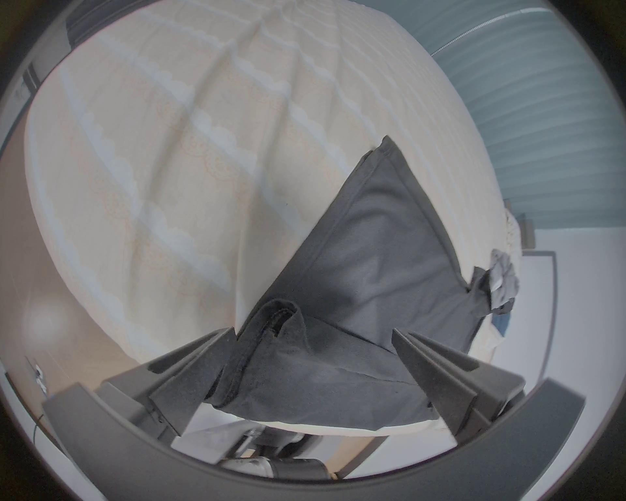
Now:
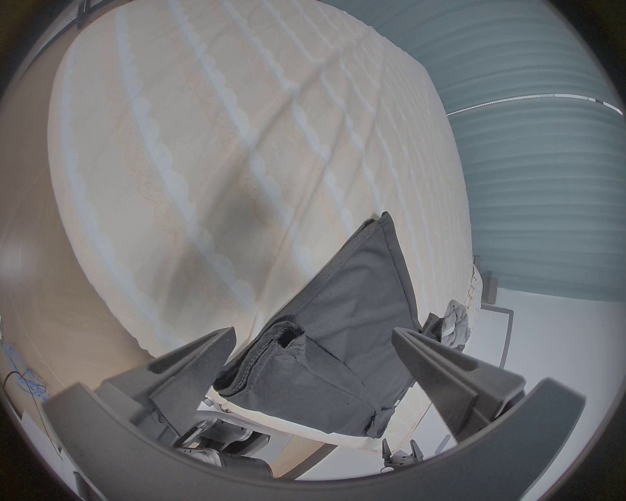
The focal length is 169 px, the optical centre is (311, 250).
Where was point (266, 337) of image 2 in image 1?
[255, 326]
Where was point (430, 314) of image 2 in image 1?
[475, 267]
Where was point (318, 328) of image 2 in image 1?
[331, 304]
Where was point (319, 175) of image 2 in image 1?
[282, 112]
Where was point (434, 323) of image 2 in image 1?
[480, 278]
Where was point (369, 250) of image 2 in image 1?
[379, 189]
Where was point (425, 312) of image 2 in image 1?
[469, 266]
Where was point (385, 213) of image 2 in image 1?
[386, 138]
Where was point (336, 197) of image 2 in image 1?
[314, 132]
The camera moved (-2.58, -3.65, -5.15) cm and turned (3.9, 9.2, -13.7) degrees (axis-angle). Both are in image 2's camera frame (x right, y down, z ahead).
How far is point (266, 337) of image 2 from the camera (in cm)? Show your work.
In image 1: (255, 326)
Lens distortion: too large to triangulate
Depth by eye: about 15.1 cm
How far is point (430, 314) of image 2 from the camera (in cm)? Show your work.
In image 1: (475, 267)
Lens distortion: too large to triangulate
Depth by eye: about 43.0 cm
